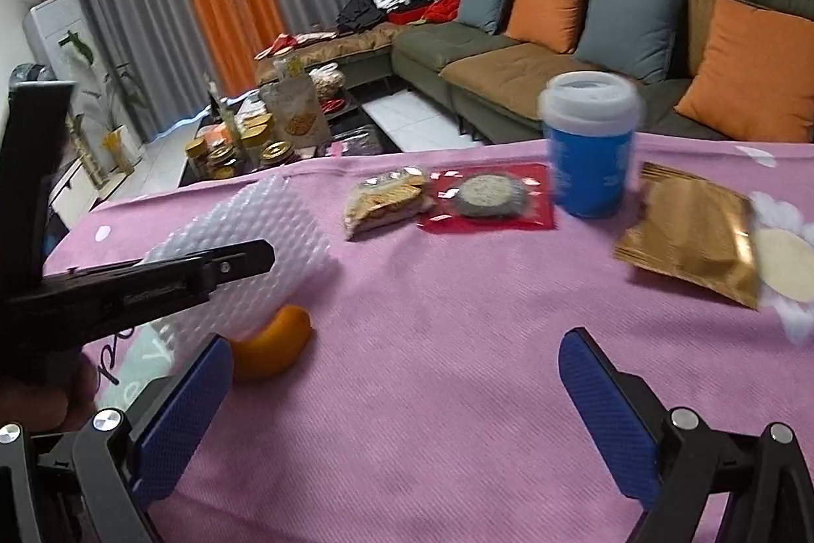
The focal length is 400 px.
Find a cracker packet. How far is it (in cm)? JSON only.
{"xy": [388, 201], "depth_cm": 26.0}
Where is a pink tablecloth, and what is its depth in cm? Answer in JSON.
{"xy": [457, 394], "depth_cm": 16.0}
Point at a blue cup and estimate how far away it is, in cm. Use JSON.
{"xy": [591, 145], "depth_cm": 19.5}
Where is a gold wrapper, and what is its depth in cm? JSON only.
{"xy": [693, 240], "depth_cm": 16.9}
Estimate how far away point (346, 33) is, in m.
2.394
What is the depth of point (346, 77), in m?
2.266
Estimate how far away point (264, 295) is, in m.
0.198
